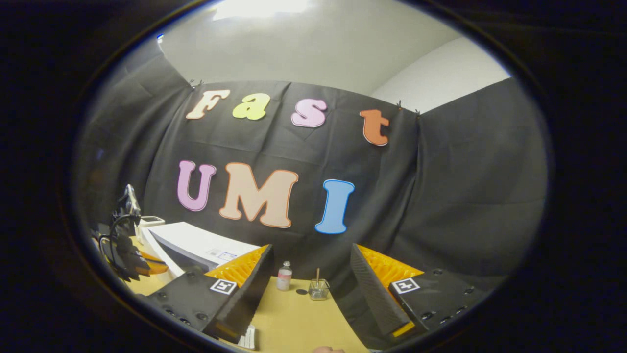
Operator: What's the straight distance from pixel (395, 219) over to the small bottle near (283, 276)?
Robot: 0.768 m
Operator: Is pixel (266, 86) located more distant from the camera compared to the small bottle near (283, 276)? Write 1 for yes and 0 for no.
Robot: 1
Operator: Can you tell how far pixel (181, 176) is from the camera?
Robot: 0.782 m
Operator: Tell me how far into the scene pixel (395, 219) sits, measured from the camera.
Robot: 0.892 m
